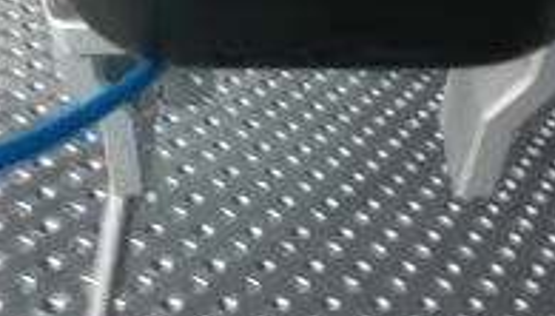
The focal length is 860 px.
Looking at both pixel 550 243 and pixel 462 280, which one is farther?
pixel 550 243

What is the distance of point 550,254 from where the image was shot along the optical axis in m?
0.38

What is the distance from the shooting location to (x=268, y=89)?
442mm

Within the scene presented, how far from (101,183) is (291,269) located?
83 mm

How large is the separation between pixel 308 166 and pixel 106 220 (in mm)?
174

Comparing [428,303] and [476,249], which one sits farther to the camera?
[476,249]

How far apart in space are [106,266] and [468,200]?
0.21m

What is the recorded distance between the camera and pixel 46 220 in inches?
12.53

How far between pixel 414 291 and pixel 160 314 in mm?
102

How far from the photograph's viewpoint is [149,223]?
33.1cm

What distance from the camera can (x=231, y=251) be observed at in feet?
1.09

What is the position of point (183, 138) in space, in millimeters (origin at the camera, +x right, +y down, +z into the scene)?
(-42, -9, 386)

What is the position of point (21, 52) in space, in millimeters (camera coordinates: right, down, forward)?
(-124, -51, 413)

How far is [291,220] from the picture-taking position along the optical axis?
0.35 meters

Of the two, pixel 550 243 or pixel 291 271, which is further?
pixel 550 243

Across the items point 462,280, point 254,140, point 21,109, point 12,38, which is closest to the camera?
point 462,280

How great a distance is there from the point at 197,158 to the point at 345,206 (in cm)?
6.7

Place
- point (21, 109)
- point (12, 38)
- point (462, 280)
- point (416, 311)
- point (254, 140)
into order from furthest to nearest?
1. point (12, 38)
2. point (254, 140)
3. point (21, 109)
4. point (462, 280)
5. point (416, 311)

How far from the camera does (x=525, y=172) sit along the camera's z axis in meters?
0.44

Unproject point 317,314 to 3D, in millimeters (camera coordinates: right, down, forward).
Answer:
(14, 56, 312)

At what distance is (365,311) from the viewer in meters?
0.32

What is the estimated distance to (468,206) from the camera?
396 millimetres

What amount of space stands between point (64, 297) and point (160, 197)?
0.228ft
